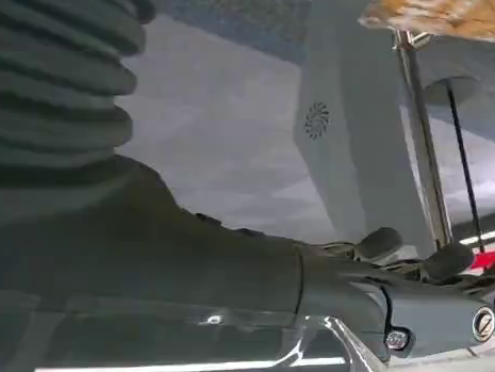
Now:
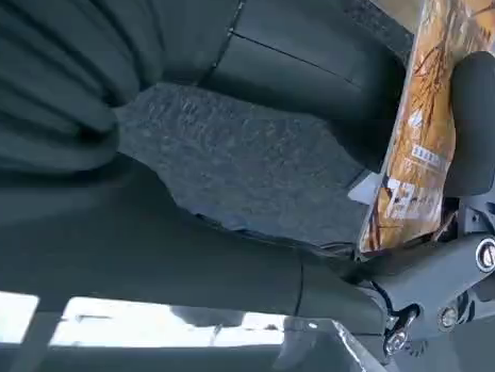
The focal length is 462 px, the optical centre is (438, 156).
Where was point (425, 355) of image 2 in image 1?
[322, 139]
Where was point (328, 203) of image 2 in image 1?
out of view
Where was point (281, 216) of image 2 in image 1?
out of view
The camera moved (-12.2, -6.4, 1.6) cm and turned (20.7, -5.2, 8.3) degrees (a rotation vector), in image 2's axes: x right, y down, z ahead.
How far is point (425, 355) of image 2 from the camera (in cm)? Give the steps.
Same point in image 1: (322, 139)
Lens distortion: small
Without the rotation = (322, 139) rotated by (-20.7, 5.2, -8.3) degrees = (372, 325)
Disparity in x = 372 − 425 = -53 px
Pixels from centre = 372 − 438 = -66 px
Depth = (focal length × move right − pixels from centre × move ahead) / disparity = (462 × (-12.2) − (-66) × 1.6) / (-53) = (-5636.4 − (-105.6)) / (-53) = -5530.8 / (-53) = 104.4 cm
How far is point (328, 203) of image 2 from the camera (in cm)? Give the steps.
Same point in image 1: out of view, so can't triangulate
Depth by eye ≈ 144.5 cm
